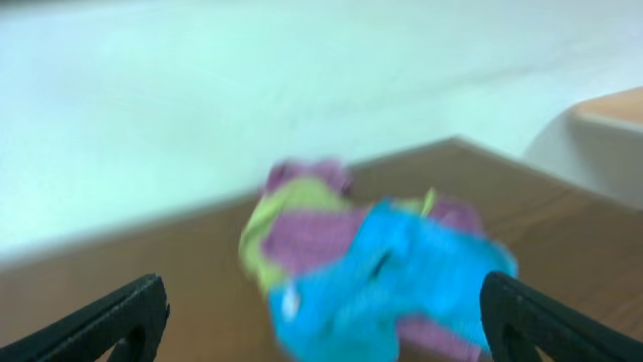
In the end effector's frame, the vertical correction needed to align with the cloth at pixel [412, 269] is 183 millimetres down.
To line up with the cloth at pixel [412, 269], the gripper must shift right.
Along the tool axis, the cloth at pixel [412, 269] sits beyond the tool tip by 232 millimetres.
